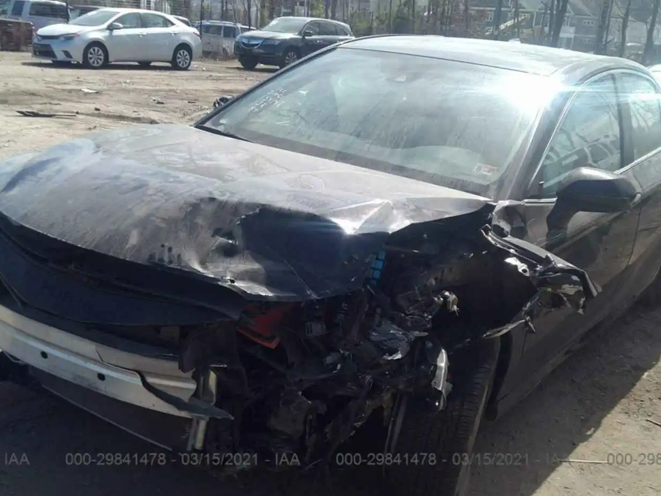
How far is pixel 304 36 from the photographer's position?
23082 mm

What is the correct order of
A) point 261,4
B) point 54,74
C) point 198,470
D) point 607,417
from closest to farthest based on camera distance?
point 198,470 → point 607,417 → point 54,74 → point 261,4

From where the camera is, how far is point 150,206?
242 centimetres

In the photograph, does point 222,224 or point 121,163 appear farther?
point 121,163

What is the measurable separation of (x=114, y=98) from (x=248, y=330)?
1211 centimetres

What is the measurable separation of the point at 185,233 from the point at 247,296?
1.09 feet

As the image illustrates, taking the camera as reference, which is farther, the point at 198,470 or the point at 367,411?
the point at 198,470

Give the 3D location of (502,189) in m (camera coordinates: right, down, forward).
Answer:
(0.71, -0.24, 3.02)

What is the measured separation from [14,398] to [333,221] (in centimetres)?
198

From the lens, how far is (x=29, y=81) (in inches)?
570

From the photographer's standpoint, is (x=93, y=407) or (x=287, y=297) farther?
(x=93, y=407)

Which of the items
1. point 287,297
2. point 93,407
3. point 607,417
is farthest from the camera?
point 607,417

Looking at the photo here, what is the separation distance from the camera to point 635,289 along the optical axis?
468 cm

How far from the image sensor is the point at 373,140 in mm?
3378

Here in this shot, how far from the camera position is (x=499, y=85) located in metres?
3.56

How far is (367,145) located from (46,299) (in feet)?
5.24

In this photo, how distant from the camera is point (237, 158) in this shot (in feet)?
9.74

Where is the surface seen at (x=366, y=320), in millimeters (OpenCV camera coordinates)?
(115, 230, 2323)

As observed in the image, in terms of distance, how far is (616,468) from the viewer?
355 cm

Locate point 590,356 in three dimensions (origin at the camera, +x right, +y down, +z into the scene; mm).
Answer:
(1680, 704, 4724)

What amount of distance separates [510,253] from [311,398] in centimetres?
88

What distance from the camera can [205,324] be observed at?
85.3 inches

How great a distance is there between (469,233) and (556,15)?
2397cm
